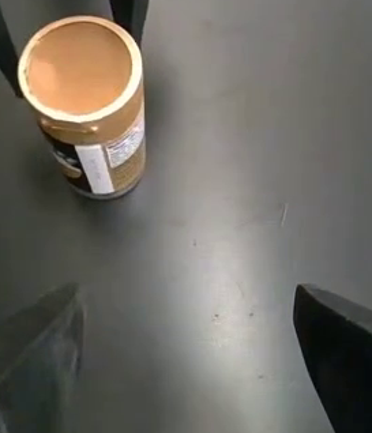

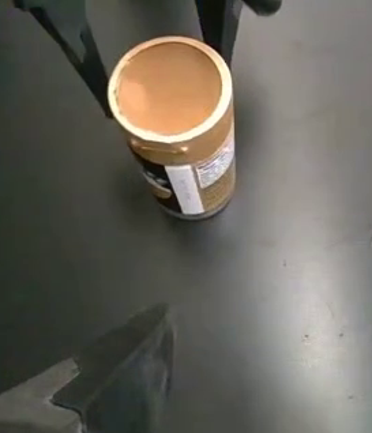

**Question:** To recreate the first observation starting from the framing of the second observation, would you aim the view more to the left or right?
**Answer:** Right.

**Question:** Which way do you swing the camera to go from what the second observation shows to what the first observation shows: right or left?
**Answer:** Right.

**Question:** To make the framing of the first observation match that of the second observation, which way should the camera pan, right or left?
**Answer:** Left.

